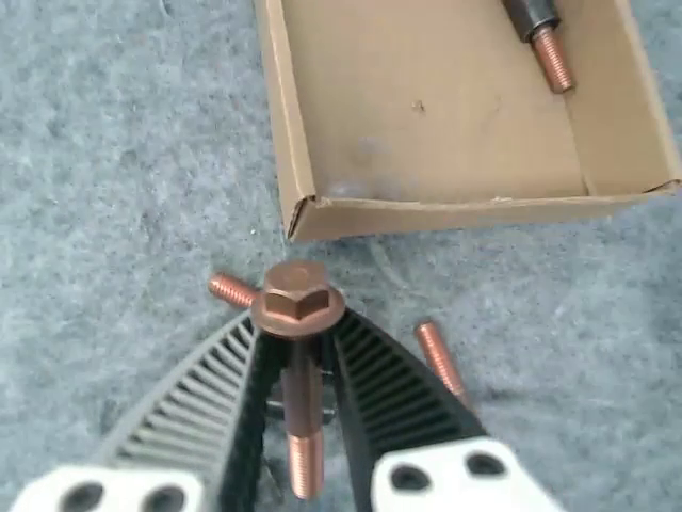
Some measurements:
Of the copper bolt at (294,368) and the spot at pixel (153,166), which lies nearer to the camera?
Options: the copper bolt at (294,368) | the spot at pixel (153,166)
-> the copper bolt at (294,368)
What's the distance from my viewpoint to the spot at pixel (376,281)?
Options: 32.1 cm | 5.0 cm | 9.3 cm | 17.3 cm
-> 17.3 cm
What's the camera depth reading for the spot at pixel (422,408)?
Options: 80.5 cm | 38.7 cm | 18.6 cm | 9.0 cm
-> 9.0 cm
